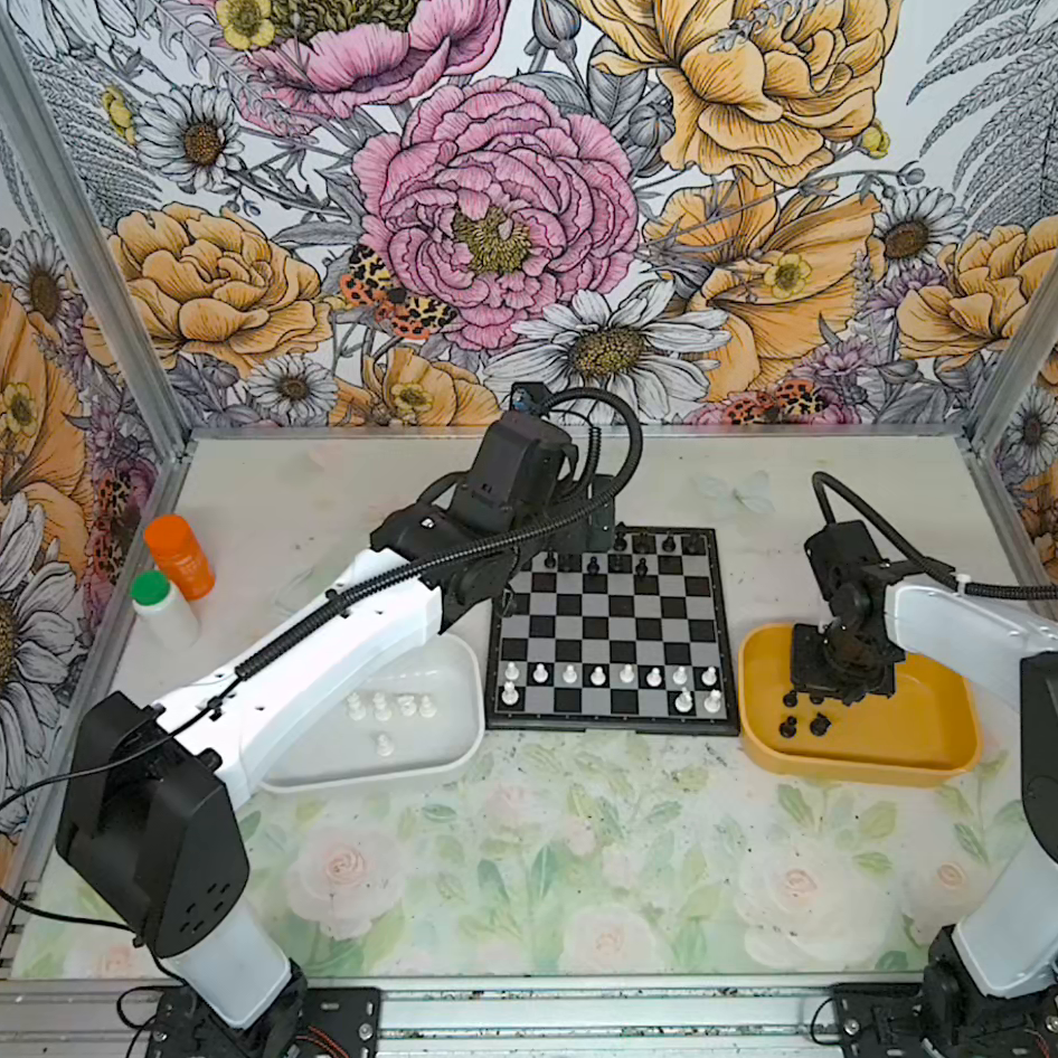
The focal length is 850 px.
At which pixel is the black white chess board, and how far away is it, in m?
(630, 636), 1.003 m
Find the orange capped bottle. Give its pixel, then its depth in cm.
(173, 541), 99.3 cm
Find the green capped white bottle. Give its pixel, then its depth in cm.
(170, 616), 95.1 cm
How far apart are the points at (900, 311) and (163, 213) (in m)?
0.95
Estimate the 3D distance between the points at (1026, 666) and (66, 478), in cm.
99.7
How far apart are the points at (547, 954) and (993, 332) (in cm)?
97.0
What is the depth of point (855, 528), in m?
0.81
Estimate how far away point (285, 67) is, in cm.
90.3
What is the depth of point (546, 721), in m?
0.94
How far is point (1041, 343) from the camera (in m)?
1.15
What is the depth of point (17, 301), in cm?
92.0
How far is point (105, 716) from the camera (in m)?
0.45
